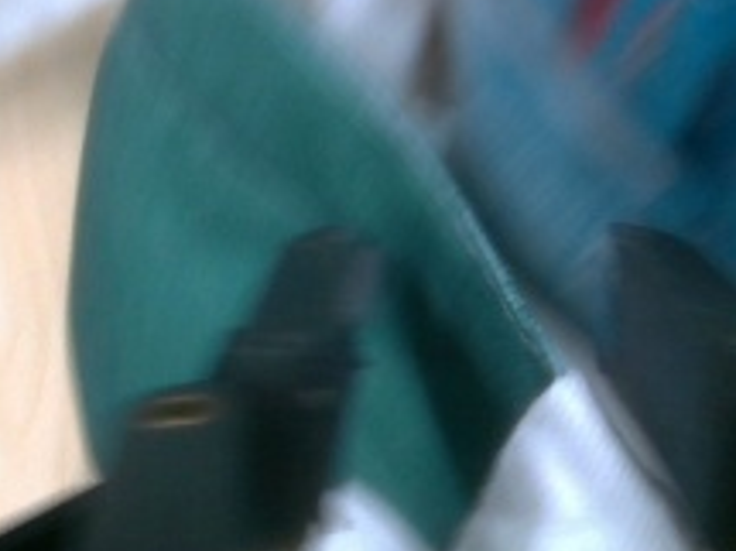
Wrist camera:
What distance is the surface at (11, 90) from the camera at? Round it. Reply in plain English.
I'd estimate 24 cm.
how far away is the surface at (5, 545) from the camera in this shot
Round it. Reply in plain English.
Somewhere near 6 cm.
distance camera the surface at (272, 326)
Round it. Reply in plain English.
I'd estimate 8 cm.
